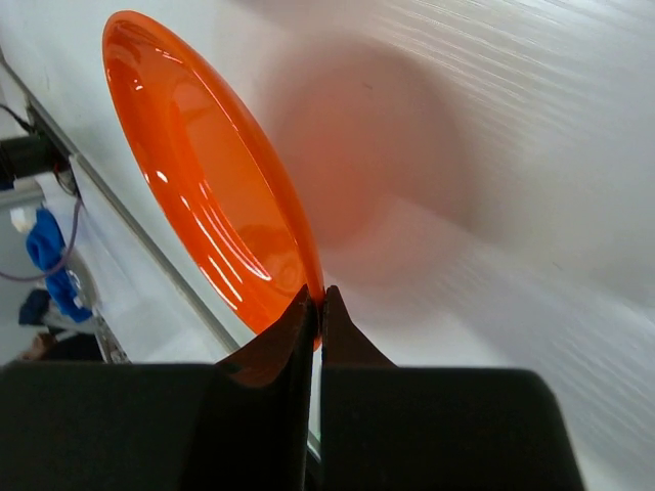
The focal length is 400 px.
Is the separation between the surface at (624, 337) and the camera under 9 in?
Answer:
yes
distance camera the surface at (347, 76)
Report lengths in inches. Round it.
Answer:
Approximately 7 in.
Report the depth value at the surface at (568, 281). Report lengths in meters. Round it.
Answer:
The depth is 0.13 m.
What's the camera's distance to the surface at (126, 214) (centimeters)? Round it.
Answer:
48 cm, roughly.
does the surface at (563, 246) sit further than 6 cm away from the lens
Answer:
yes
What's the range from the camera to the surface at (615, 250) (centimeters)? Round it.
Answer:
Its depth is about 12 cm.
